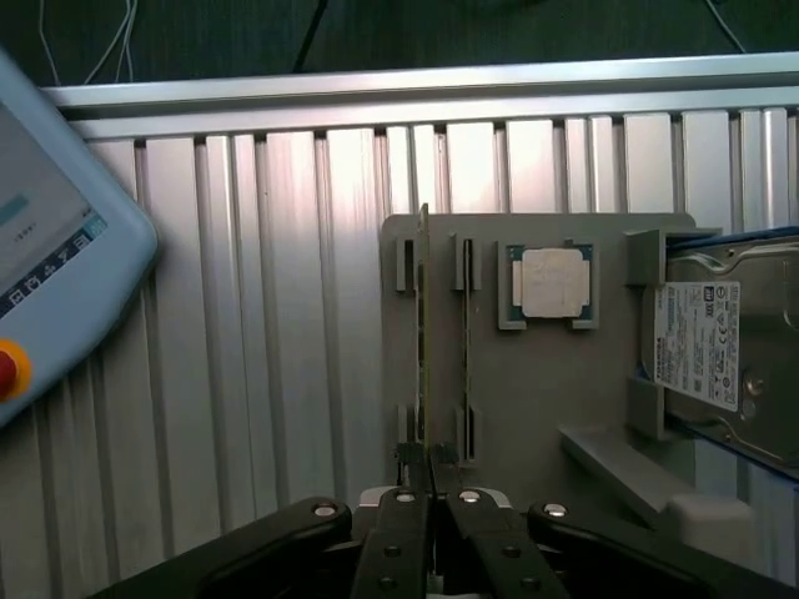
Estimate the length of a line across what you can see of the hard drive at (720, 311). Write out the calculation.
Real size ≈ 10.4 cm
Opposite edges: (720, 237), (720, 442)
Apparent size = 442 - 237 = 205 px
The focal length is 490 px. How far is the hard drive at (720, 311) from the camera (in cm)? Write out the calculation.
Depth = focal length · real size / apparent size = 490 · 10.4 / 205 = 24.9 cm
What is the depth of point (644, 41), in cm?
115.4
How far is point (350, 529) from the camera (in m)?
0.099
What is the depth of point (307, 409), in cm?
33.0
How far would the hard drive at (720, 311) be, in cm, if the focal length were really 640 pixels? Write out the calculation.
Depth = focal length · real size / apparent size = 640 · 10.4 / 205 = 32.5 cm
